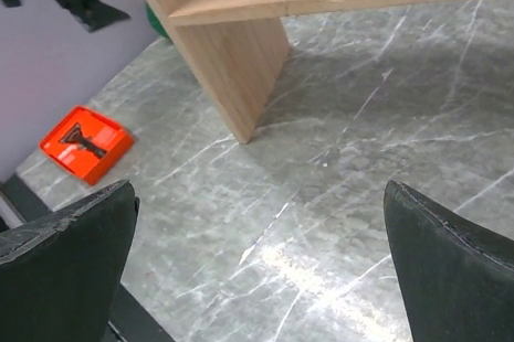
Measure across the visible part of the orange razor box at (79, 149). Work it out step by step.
Physical size: about 10.5 cm
Endpoints: (63, 167), (109, 119)
Apparent size = sqrt((109 - 63)^2 + (167 - 119)^2) = 66 px
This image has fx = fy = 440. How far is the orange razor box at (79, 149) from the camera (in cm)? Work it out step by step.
Depth = focal length * physical size / apparent size = 440 * 10.5 / 66 = 70.0 cm
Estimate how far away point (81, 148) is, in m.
0.707
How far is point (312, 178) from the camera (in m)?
0.521
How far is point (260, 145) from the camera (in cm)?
58.7
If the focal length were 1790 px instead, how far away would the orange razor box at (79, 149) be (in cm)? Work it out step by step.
Depth = focal length * physical size / apparent size = 1790 * 10.5 / 66 = 284.8 cm
